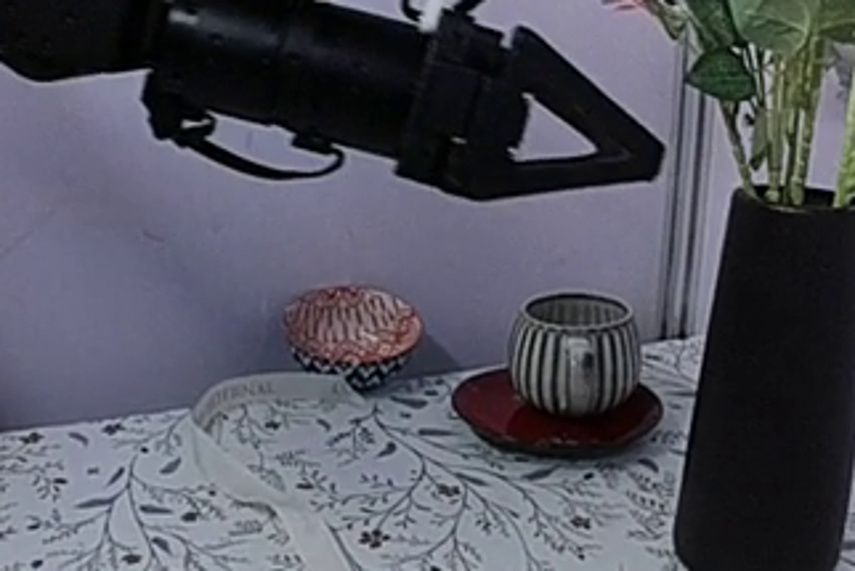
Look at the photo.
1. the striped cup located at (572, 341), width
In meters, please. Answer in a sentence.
I'd estimate 0.096 m.
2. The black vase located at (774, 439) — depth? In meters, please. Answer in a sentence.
The camera is 0.441 m from the black vase located at (774, 439).
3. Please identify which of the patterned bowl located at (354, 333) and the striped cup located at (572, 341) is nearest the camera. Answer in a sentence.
The striped cup is nearer.
